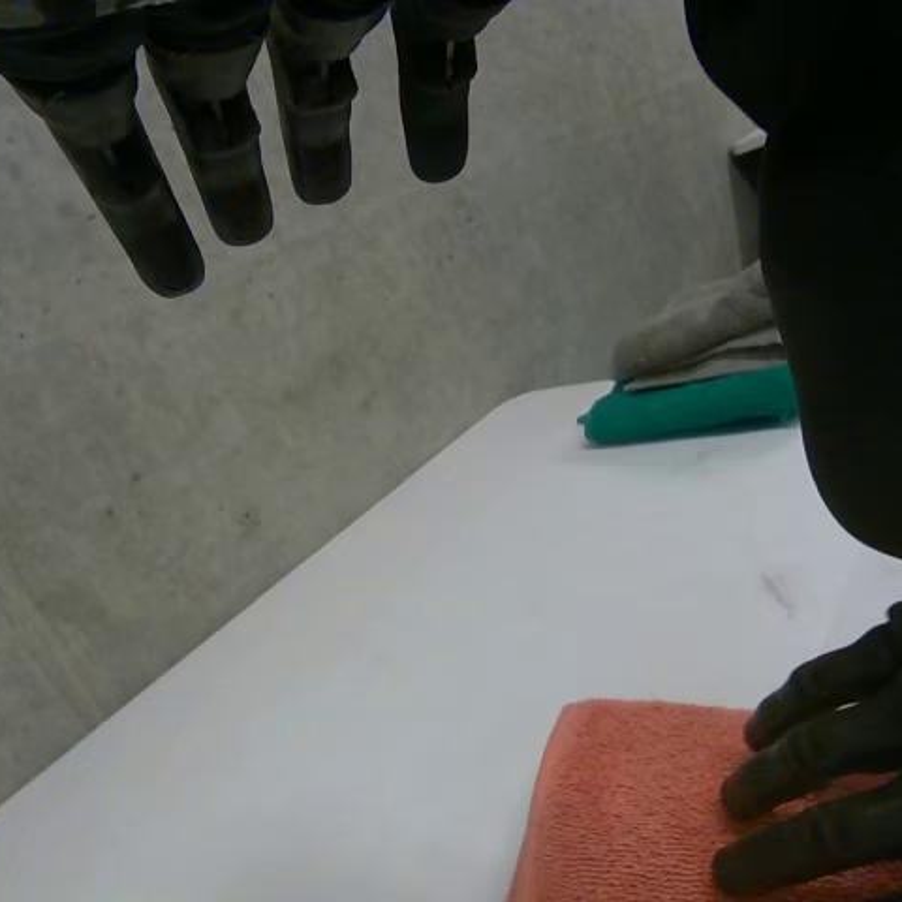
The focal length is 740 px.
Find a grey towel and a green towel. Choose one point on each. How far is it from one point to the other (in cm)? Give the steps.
Grey towel: pixel (716, 329), depth ~ 65.3 cm
Green towel: pixel (754, 399), depth ~ 61.4 cm
Offset across the image ~ 6.7 cm
Depth offset = 65.3 - 61.4 = 3.9 cm
Straight-line distance = sqrt(offset across the image**2 + depth offset**2) = sqrt(6.7**2 + 3.9**2) = 7.8 cm
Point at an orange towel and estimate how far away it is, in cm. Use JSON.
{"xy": [630, 825], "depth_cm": 27.4}
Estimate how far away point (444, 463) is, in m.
0.903
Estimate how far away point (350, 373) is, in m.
0.858
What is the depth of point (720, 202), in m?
1.597
